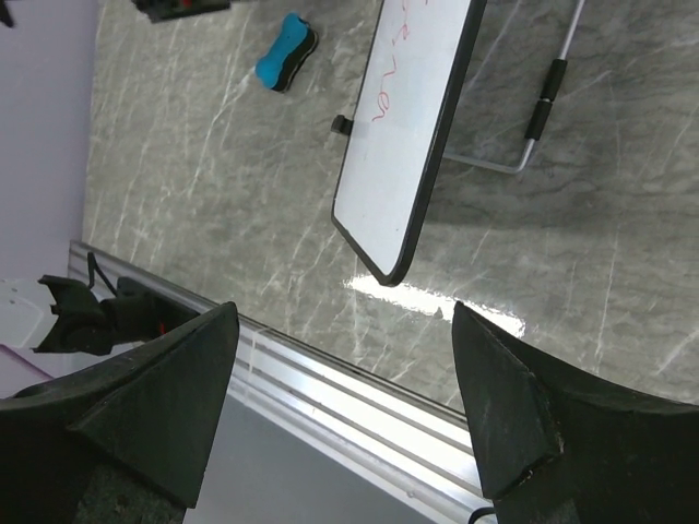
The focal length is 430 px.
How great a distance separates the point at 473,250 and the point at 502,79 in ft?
0.43

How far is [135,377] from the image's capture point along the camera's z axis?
8.3 cm

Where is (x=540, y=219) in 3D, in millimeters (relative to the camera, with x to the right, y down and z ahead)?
(131, -29, 307)

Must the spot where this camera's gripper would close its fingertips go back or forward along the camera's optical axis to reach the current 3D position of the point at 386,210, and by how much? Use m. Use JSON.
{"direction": "forward", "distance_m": 0.077}

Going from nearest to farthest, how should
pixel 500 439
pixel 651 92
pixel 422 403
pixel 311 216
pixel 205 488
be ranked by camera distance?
1. pixel 500 439
2. pixel 651 92
3. pixel 422 403
4. pixel 311 216
5. pixel 205 488

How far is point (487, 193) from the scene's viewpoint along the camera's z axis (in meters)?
0.33

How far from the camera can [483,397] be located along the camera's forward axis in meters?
0.11

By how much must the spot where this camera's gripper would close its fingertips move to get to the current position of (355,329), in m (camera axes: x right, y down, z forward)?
(0.003, 0.047, 0.256)

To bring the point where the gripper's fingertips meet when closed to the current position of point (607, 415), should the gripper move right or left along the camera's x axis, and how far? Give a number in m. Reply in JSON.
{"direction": "right", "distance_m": 0.039}

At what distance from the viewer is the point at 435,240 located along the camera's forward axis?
0.35 metres

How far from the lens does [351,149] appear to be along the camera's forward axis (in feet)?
1.18

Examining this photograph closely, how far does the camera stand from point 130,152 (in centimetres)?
64.0

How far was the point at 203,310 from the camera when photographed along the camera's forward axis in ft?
1.75

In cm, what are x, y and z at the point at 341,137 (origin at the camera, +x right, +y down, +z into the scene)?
(-1.6, -11.7, 40.9)

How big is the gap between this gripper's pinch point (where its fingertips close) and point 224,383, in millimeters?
45

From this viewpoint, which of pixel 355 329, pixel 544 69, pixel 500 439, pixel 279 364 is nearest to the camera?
pixel 500 439

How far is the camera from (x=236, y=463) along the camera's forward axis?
51.5 centimetres

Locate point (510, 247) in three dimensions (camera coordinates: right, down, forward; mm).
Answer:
(114, -9, 320)

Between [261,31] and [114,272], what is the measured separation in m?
0.44

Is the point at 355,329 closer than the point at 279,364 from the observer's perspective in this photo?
Yes

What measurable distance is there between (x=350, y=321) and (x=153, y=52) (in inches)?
19.13

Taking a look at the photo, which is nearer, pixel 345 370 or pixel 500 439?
pixel 500 439

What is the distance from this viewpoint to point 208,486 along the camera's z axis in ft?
1.81

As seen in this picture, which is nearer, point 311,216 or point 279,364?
point 311,216

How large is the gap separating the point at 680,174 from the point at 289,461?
0.43 m

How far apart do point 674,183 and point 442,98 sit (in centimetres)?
18.0

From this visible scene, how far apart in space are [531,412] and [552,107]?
0.917 feet
